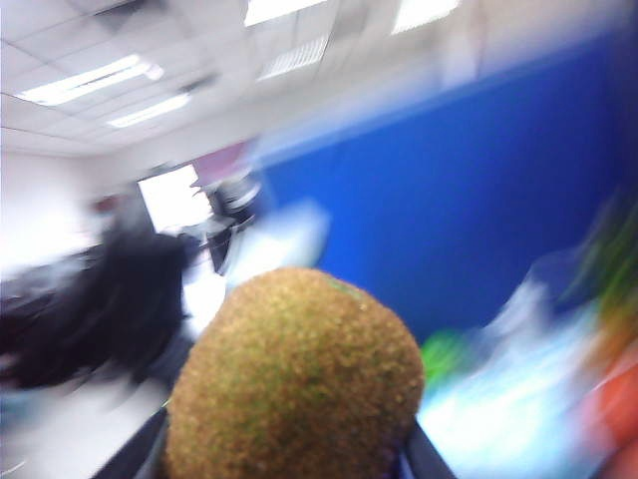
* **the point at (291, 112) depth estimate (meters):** 4.961
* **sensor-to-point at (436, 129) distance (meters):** 0.712
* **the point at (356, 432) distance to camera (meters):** 0.082
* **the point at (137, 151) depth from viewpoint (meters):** 5.028
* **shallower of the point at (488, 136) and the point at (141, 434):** point at (141, 434)
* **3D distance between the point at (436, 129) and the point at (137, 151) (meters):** 4.929
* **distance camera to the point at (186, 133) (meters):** 5.014
